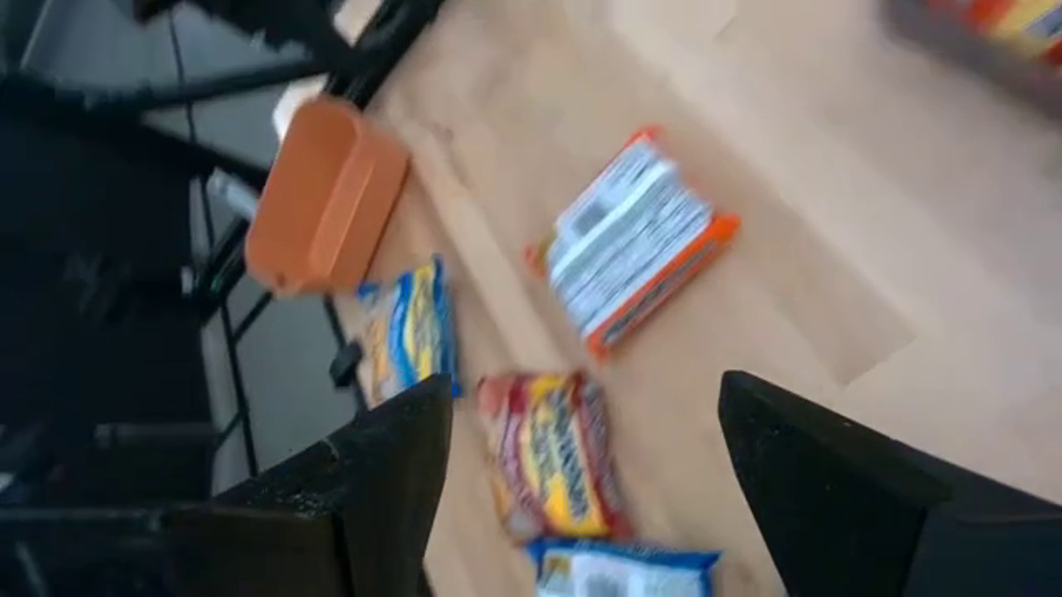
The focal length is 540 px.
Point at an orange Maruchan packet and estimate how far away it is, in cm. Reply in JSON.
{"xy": [643, 231], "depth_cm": 37.1}
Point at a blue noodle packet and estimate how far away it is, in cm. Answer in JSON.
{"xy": [588, 569], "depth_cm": 35.2}
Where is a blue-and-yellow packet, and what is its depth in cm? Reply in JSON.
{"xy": [407, 339], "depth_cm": 49.9}
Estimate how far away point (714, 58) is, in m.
0.39
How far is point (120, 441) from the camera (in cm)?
218.8
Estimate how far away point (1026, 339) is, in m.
0.27
